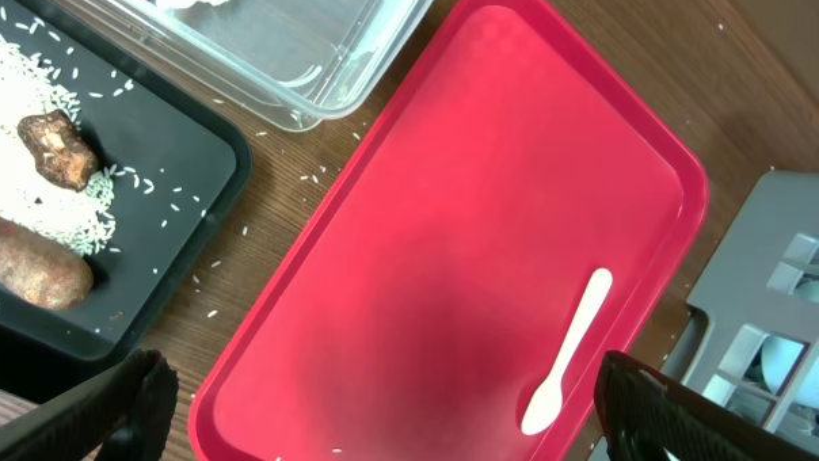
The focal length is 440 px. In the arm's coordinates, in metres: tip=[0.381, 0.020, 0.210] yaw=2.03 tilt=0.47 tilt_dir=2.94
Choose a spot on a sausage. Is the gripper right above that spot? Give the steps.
Sausage: pixel (19, 266)
Spot straight below the gripper: (290, 238)
Gap right in the image: about -0.145 m
Gap up in the image: about -0.006 m
Image right, in the arm's axes = (cos(yaw), sin(yaw)) = (cos(2.03), sin(2.03)) = (-0.443, 0.896)
Image up, in the arm's axes = (-sin(yaw), cos(yaw)) = (-0.896, -0.443)
Move = gap right * image right + gap up * image up = -0.145 * (-0.443, 0.896) + (-0.006) * (-0.896, -0.443) = (0.070, -0.127) m
Target = tip + move = (0.381, 0.020) + (0.070, -0.127) = (0.451, -0.107) m
Distance to move = sqrt(0.070^2 + (-0.127)^2) = 0.145 m
Lined up (within 0.02 m)? 0.145 >= 0.02, so no
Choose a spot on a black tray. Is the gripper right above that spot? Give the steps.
Black tray: pixel (155, 244)
Spot straight below the gripper: (290, 238)
Gap right in the image: about -0.085 m
Gap up in the image: about -0.001 m
Image right, in the arm's axes = (cos(yaw), sin(yaw)) = (cos(2.03), sin(2.03)) = (-0.443, 0.896)
Image up, in the arm's axes = (-sin(yaw), cos(yaw)) = (-0.896, -0.443)
Move = gap right * image right + gap up * image up = -0.085 * (-0.443, 0.896) + (-0.001) * (-0.896, -0.443) = (0.039, -0.076) m
Target = tip + move = (0.381, 0.020) + (0.039, -0.076) = (0.420, -0.056) m
Distance to move = sqrt(0.039^2 + (-0.076)^2) = 0.085 m
Lined up (within 0.02 m)? 0.085 >= 0.02, so no
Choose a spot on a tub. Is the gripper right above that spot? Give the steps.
Tub: pixel (317, 41)
Spot straight below the gripper: (290, 238)
Gap right in the image: about 0.019 m
Gap up in the image: about 0.133 m
Image right, in the arm's axes = (cos(yaw), sin(yaw)) = (cos(2.03), sin(2.03)) = (-0.443, 0.896)
Image up, in the arm's axes = (-sin(yaw), cos(yaw)) = (-0.896, -0.443)
Move = gap right * image right + gap up * image up = 0.019 * (-0.443, 0.896) + 0.133 * (-0.896, -0.443) = (-0.128, -0.042) m
Target = tip + move = (0.381, 0.020) + (-0.128, -0.042) = (0.253, -0.022) m
Distance to move = sqrt((-0.128)^2 + (-0.042)^2) = 0.135 m
Lined up (within 0.02 m)? 0.135 >= 0.02, so no
